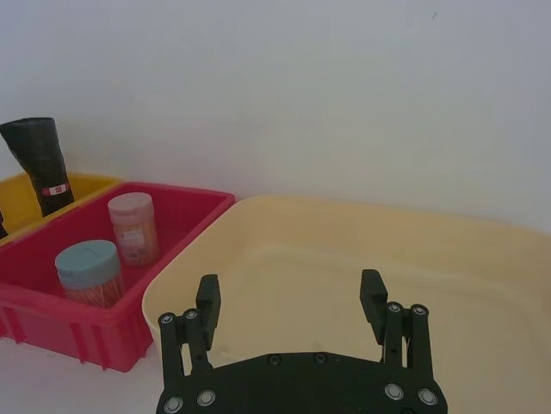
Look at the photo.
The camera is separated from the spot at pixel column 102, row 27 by 16.4 in.
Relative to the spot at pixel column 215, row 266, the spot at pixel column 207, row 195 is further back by 3.4 in.
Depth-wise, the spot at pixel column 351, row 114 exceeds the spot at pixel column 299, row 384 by 10.8 in.
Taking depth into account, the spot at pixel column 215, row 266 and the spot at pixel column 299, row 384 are 10.6 in apart.
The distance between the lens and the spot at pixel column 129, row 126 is 18.4 in.
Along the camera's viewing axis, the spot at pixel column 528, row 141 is 13.1 in out.
